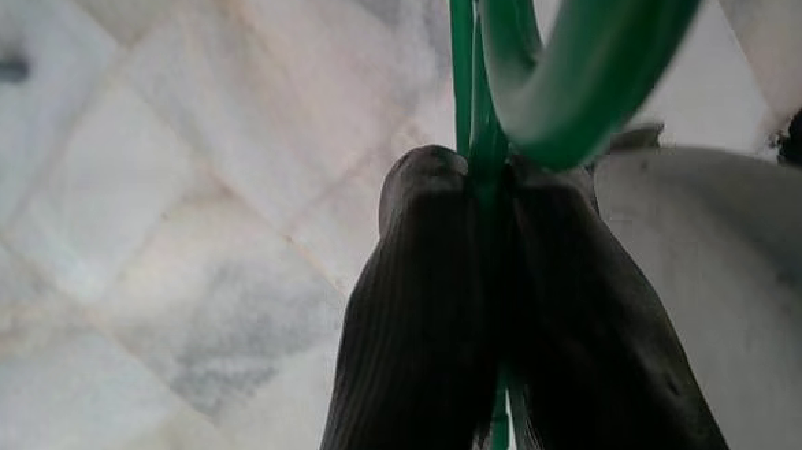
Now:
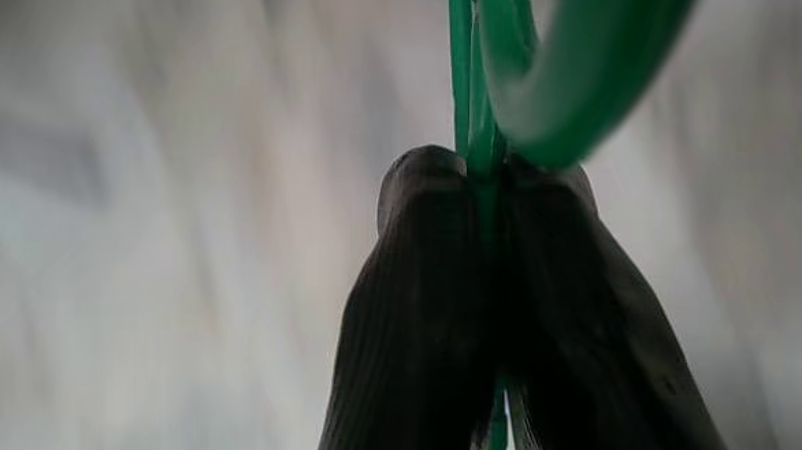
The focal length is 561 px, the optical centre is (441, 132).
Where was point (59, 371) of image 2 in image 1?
[77, 303]
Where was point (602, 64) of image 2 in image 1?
moved
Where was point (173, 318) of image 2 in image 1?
[190, 228]
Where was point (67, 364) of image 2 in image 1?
[84, 295]
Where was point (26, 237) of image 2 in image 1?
out of view
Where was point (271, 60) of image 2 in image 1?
out of view
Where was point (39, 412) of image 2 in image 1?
[71, 343]
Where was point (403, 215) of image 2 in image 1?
on the gripper
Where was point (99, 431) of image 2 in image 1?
[146, 346]
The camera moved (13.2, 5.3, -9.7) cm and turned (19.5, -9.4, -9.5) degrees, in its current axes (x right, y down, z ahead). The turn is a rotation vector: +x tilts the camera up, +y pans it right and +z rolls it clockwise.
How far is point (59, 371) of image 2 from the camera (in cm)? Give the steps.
Same point in image 1: (77, 303)
Lens distortion: small
Corrected for the turn = (77, 303) rotated by (-19.5, 9.4, 9.5) degrees = (113, 450)
Parallax in y = 450 - 371 = 79 px
Pixels from centre = 450 - 132 = 318 px
Depth = (focal length * move down - pixels from centre * move ahead) / parallax = (561 * 5.3 - 318 * (-9.7)) / 79 = (2973.3 - (-3084.6)) / 79 = 6057.9 / 79 = 76.7 cm
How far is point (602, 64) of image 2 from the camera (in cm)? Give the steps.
Same point in image 1: it moved, so can't triangulate
Depth by eye ~ 9.0 cm
